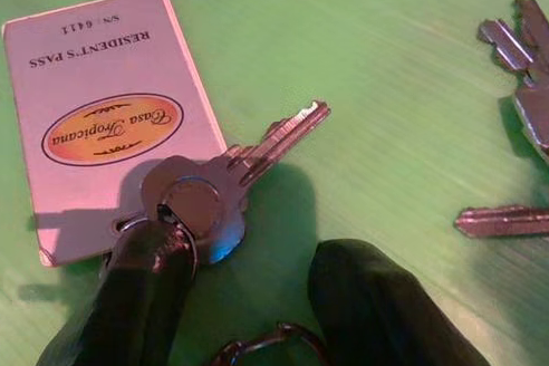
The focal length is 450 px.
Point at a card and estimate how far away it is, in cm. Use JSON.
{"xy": [113, 102], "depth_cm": 12.3}
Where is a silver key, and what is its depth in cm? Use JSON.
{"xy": [202, 194], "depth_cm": 10.6}
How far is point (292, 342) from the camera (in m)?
0.098
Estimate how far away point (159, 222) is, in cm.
10.4
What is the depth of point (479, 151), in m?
0.110
